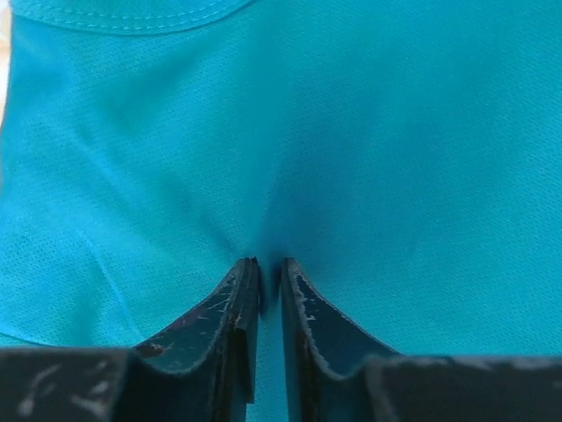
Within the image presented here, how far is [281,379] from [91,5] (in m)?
0.144

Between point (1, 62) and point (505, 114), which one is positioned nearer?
point (505, 114)

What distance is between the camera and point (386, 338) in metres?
0.150

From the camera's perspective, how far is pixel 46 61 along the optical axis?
14.3 cm

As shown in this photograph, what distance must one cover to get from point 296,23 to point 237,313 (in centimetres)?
9.1

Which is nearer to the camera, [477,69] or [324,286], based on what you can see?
[477,69]

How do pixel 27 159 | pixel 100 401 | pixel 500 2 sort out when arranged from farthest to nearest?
pixel 27 159, pixel 500 2, pixel 100 401

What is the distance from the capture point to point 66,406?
0.101ft

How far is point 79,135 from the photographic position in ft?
0.473

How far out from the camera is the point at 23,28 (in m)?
0.145

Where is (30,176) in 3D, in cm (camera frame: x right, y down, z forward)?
(-8.9, -1.2, 15.0)

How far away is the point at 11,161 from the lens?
150mm

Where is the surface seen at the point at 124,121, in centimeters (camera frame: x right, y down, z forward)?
(-5.3, -3.0, 14.3)

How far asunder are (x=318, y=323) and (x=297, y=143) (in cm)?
6.9

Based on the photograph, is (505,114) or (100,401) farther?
(505,114)

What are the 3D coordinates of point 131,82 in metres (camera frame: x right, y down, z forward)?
(-0.049, -0.042, 0.140)

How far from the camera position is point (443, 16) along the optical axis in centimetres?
12.7

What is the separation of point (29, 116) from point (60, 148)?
1.6 cm

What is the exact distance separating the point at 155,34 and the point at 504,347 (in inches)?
6.08

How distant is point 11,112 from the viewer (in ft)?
0.486

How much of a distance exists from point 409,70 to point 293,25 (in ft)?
0.127

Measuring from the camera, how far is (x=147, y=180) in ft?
0.480

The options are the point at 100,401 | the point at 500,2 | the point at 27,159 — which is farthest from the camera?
the point at 27,159
